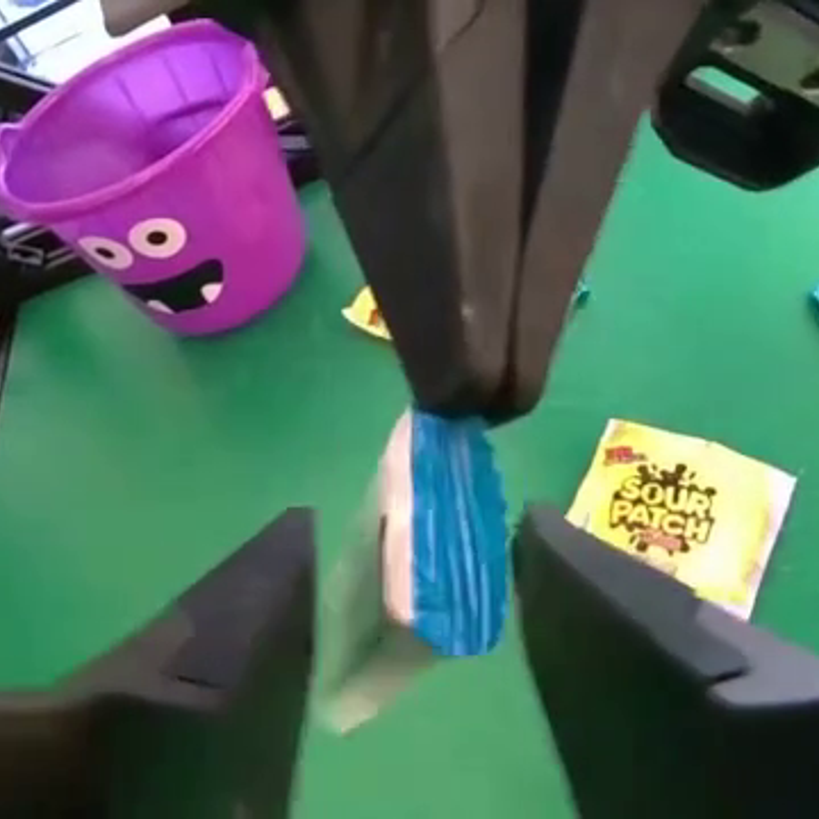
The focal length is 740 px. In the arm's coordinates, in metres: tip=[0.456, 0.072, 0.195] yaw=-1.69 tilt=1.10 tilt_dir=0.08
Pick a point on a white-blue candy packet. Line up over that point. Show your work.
White-blue candy packet: at (453, 526)
Where the gripper would land: (424, 533)
Gap right in the picture ≈ 0.008 m
Gap up in the picture ≈ -0.011 m
Picture right, in the arm's axes = (cos(yaw), sin(yaw)) = (cos(-1.69), sin(-1.69)) = (-0.119, -0.993)
Picture up, in the arm's axes = (-sin(yaw), cos(yaw)) = (0.993, -0.119)
Move = gap right · picture right + gap up · picture up = 0.008 · (-0.119, -0.993) + (-0.011) · (0.993, -0.119) = (-0.012, -0.007) m
New position = tip + move = (0.456, 0.072) + (-0.012, -0.007) = (0.444, 0.065) m
Distance to move = √((-0.012)² + (-0.007)²) = 0.014 m
Lined up to begin with (within 0.02 m)? 0.014 < 0.02, so yes
